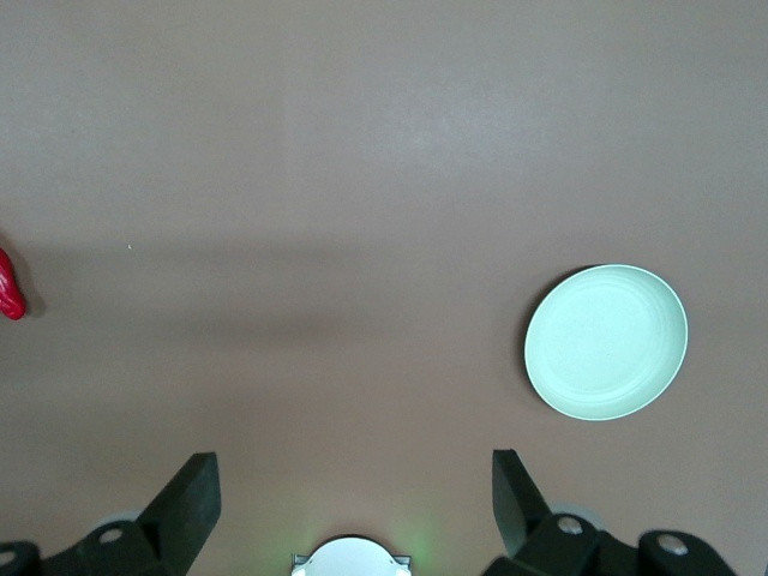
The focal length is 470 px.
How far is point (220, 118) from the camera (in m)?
0.566
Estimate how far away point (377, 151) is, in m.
0.579
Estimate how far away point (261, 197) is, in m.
0.590
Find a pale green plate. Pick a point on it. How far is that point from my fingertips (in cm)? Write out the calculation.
Where the fingertips would meet: at (356, 458), depth: about 16.4 cm
Pale green plate: at (606, 341), depth: about 64.2 cm
Ahead = object depth - fingertip depth = 64.2 - 16.4 = 47.8 cm
Right of the fingertips: about 31.6 cm
Down from the fingertips: about 1.2 cm
Straight-line distance = sqrt(ahead^2 + right^2 + down^2) = sqrt(47.8^2 + 31.6^2 + 1.2^2) = 57.3 cm
